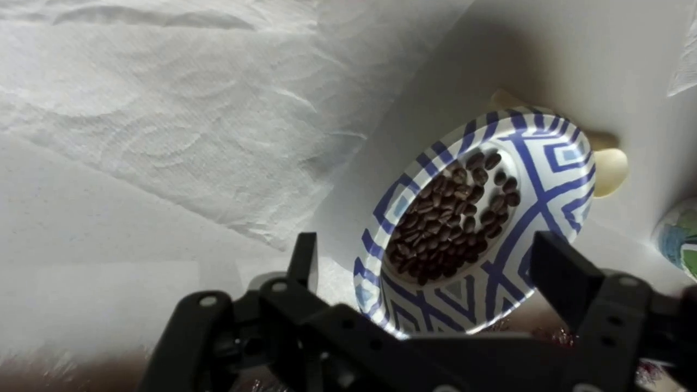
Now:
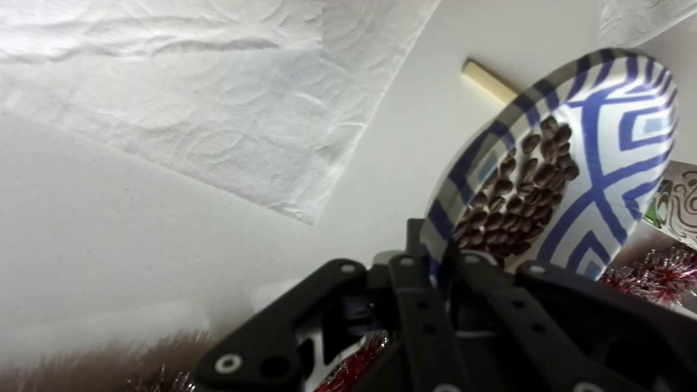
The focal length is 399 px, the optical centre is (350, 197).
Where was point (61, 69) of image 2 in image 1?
out of view
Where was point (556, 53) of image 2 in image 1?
[619, 72]
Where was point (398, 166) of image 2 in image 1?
hidden
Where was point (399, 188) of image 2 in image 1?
hidden
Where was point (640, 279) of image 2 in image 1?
hidden
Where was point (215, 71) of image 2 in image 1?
[164, 49]
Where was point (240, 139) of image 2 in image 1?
[197, 141]
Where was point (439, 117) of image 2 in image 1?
hidden
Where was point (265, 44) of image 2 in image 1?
[234, 22]
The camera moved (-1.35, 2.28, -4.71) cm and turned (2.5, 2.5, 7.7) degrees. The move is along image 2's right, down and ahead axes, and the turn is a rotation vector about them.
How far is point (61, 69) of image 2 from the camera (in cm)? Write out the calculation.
Match in image 1: out of view, so can't triangulate
Estimated depth ≈ 15.4 cm
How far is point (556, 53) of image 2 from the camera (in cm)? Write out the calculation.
Match in image 1: (619, 72)
Lens distortion: small
Corrected for the turn = (619, 72) rotated by (-2.5, -2.5, -7.7) degrees = (574, 62)
Disparity in x = 574 - 556 = 18 px
Pixels from centre = 574 - 350 = 224 px
Depth = (focal length · move right - pixels from centre · move ahead) / disparity = (399 · (-1.35) - 224 · (-4.71)) / 18 = (-538.65 - (-1055.04)) / 18 = 516.39 / 18 = 28.7 cm
